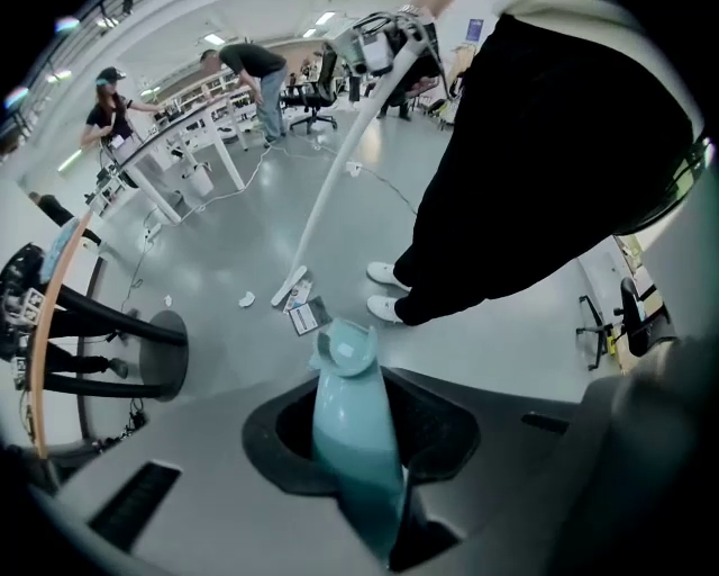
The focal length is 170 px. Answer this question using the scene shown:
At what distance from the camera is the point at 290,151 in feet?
4.809

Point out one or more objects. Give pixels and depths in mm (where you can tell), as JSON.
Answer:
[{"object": "flat dark packet", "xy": [305, 318], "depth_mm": 783}, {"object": "dustpan", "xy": [343, 350]}, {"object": "crumpled white paper scrap", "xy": [248, 300], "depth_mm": 797}]

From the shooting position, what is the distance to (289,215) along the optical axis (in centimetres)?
105.3

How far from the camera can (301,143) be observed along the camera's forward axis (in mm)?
1552

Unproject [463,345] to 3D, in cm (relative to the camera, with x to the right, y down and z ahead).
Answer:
(53.2, 30.2, 76.3)

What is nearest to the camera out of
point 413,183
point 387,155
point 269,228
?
point 269,228

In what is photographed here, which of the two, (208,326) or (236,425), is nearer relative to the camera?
(236,425)

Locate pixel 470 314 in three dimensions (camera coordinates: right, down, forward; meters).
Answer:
(0.611, 0.152, 0.833)

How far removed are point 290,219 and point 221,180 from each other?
116.9cm

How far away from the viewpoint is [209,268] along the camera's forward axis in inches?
34.36

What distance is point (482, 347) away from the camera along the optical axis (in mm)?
762

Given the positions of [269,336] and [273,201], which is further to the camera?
[273,201]

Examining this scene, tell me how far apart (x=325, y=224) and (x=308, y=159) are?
0.953 m

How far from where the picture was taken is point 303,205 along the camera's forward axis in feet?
3.595

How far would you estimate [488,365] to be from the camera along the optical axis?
0.725 m

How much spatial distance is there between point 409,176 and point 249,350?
1705mm

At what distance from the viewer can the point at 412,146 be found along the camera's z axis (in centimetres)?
157.9
